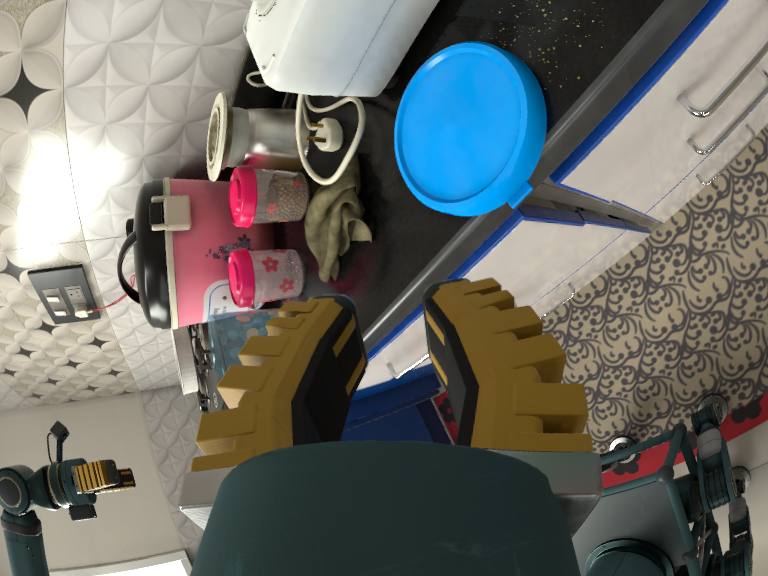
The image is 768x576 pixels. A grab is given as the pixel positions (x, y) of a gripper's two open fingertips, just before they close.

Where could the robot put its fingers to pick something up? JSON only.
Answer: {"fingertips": [[320, 153], [338, 112]]}

